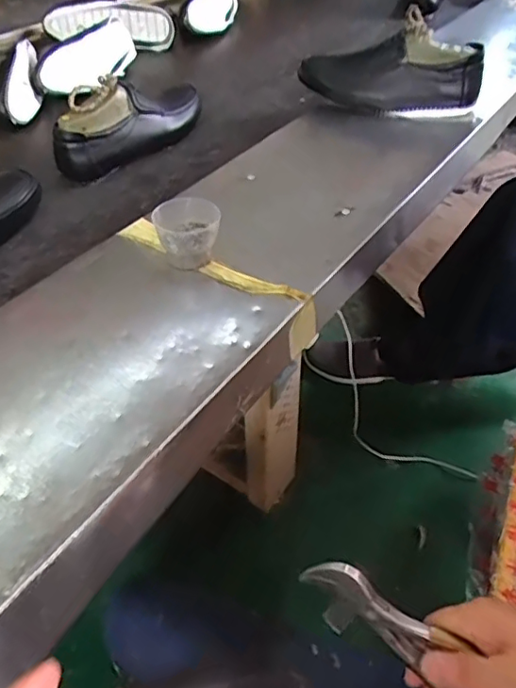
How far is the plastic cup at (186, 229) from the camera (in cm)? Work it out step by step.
Edge pixels: (186, 196), (186, 270)
True span across the line of sight ≈ 7.4 cm
Span in the image = 270 - 196 = 74 px
Focal length ≈ 570 px
Distance from the camera = focal length · true span / span in the image = 570 · 7.4 / 74 = 57.0 cm
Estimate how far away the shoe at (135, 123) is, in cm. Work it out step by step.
Edge pixels: (54, 158), (197, 91)
True span across the line of sight ≈ 22.6 cm
Span in the image = √((197 - 54)² + (158 - 91)²) = 158 px
Distance from the camera = focal length · true span / span in the image = 570 · 22.6 / 158 = 81.5 cm
